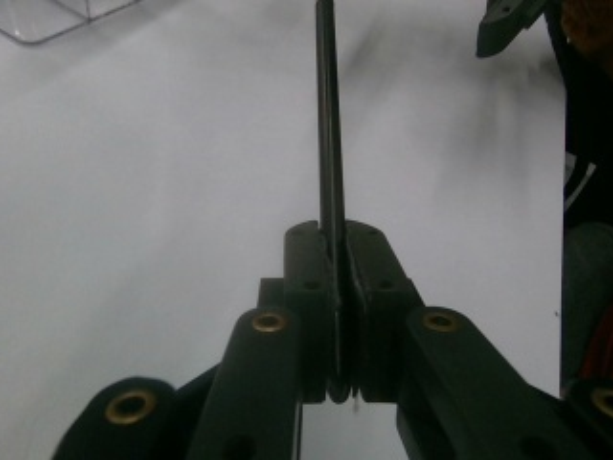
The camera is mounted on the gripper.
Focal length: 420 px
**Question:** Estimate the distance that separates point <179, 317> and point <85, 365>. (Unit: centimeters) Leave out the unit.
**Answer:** 3.5

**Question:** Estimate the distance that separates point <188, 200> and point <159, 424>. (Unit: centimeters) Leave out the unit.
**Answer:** 14.4

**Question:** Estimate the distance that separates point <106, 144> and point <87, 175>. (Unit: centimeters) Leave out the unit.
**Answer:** 2.1

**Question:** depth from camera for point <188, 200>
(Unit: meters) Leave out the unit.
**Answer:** 0.187

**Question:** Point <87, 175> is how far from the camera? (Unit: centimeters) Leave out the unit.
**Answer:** 18.0

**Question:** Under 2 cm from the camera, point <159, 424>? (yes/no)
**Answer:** no

